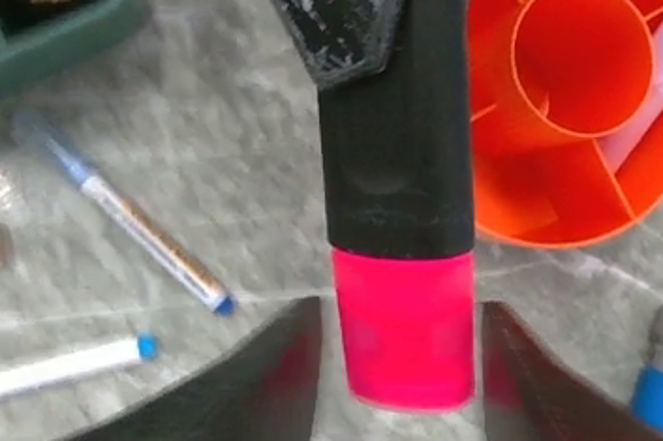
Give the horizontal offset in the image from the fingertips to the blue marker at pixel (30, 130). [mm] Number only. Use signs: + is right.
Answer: -184
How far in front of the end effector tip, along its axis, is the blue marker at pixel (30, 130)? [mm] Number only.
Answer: 176
